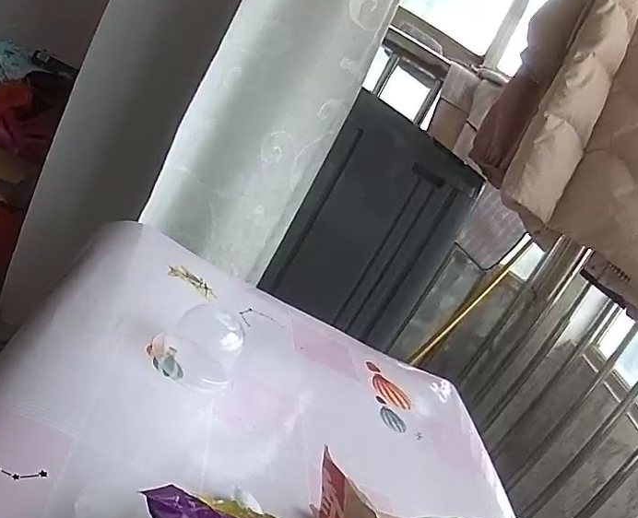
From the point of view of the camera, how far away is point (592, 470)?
126.6 cm

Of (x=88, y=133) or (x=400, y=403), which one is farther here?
(x=88, y=133)

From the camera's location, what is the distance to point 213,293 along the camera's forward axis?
2.258 ft

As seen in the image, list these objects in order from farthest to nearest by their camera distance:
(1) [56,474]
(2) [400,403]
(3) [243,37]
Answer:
(3) [243,37], (2) [400,403], (1) [56,474]

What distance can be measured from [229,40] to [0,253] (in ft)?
2.38

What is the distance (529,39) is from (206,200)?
71.2cm

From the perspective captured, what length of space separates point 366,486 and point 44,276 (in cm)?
90.0

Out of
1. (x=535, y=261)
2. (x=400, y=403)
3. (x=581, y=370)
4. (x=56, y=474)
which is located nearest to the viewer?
(x=56, y=474)

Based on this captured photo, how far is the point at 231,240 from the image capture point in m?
1.05

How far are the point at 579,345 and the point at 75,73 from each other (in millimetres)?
1539

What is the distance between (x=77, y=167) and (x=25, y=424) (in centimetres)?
81.4

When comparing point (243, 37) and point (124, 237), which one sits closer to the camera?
point (124, 237)

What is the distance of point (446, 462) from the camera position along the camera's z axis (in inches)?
25.48

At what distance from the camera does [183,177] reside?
37.92 inches

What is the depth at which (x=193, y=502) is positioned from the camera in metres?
0.28

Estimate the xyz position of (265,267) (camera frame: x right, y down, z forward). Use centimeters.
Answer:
(-10.9, 1.8, 116.7)

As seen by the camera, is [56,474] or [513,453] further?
[513,453]

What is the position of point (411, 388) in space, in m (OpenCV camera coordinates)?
(0.135, 0.175, 0.785)

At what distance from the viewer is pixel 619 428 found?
4.153ft

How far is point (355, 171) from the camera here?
3.740 ft

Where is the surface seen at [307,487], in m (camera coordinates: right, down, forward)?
(-0.004, 0.190, 0.454)

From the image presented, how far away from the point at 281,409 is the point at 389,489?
5.29 inches

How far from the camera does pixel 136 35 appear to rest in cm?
95.9
